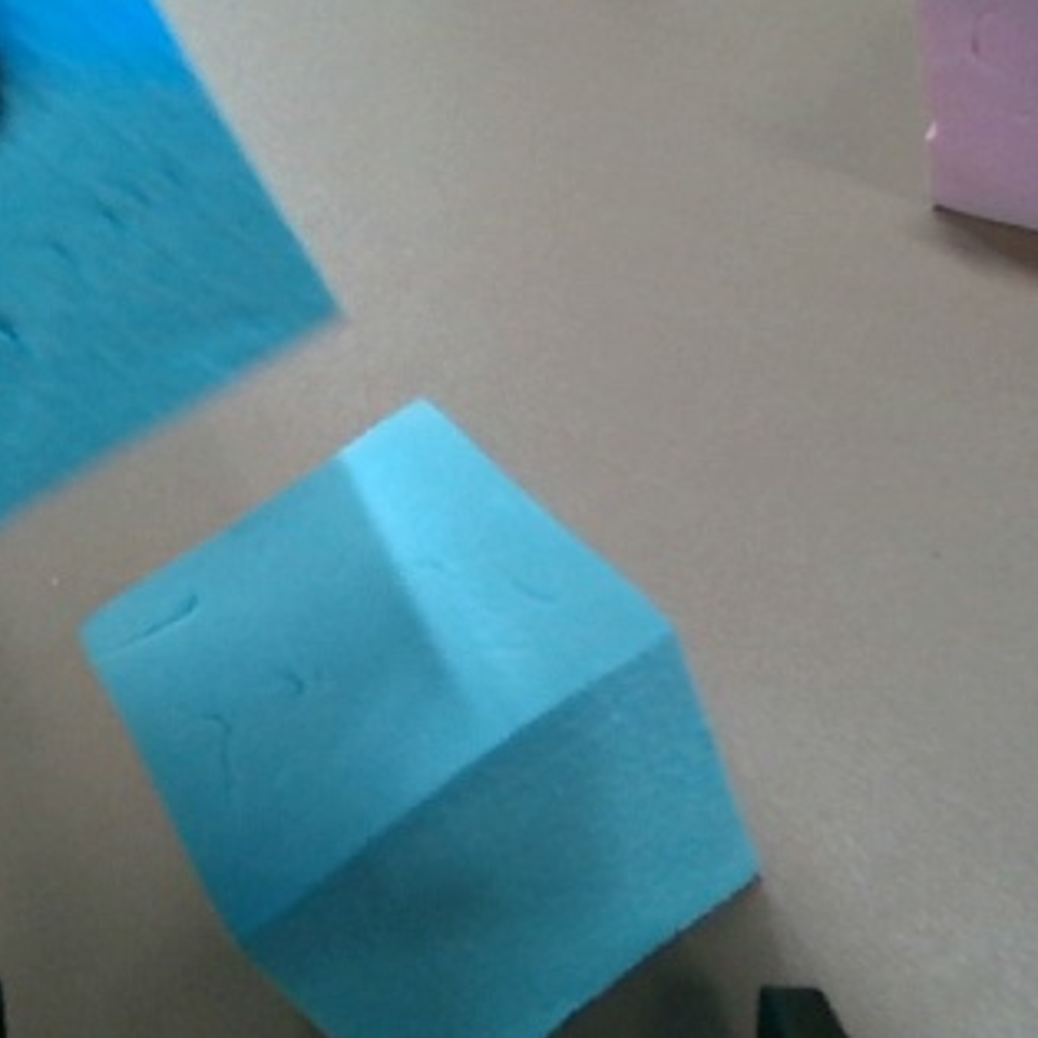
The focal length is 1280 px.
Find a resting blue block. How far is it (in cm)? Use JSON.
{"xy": [421, 732], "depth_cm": 14.7}
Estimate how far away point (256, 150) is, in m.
0.391
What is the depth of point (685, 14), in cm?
36.3
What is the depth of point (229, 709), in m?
0.160
